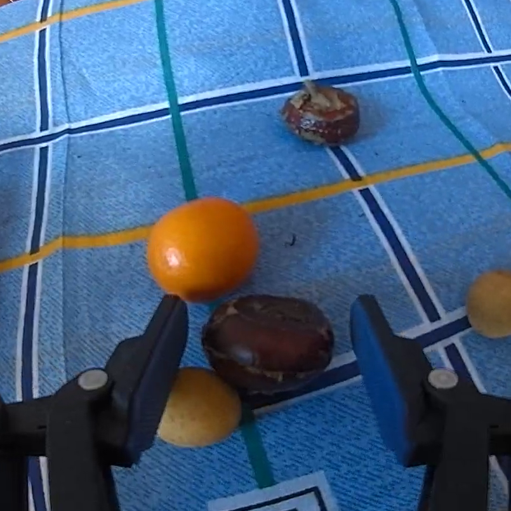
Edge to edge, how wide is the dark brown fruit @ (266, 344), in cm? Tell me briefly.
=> Just about 3.7cm.
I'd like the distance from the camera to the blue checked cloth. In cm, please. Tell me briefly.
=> Looks like 19.9cm.
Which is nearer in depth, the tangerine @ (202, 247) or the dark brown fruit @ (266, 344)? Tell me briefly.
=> The dark brown fruit, it seems.
